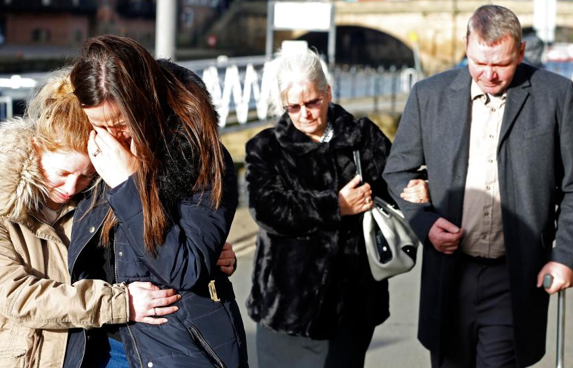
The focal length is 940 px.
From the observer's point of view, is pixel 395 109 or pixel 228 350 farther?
pixel 395 109

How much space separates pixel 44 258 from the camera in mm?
2384

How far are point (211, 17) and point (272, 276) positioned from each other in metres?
73.5

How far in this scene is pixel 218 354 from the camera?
2.27 meters

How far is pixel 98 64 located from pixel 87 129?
9.0 inches

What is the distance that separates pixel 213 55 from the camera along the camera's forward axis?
204 ft

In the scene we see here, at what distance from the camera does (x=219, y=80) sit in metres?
15.6

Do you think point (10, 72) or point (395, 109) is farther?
point (10, 72)

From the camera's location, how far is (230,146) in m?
13.8

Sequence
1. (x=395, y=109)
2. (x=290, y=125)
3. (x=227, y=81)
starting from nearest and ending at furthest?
(x=290, y=125) → (x=227, y=81) → (x=395, y=109)

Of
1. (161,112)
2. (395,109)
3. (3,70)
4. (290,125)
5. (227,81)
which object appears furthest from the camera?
(3,70)

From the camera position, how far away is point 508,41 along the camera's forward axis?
3.11 m

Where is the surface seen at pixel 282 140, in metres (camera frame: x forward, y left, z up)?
(3.53, 0.01, 0.16)

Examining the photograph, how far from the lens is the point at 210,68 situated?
14.9 meters

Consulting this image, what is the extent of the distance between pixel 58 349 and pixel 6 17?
67.7 metres

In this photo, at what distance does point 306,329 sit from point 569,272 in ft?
3.12

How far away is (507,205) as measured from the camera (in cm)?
322

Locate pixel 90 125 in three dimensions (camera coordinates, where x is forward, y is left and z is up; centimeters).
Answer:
(231, 48, 14)

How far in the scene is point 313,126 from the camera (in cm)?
351

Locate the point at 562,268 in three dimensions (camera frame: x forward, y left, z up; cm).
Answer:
(319, -93, -28)

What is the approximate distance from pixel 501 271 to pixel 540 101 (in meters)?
0.60

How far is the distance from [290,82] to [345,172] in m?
0.40

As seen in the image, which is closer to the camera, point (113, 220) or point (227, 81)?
point (113, 220)
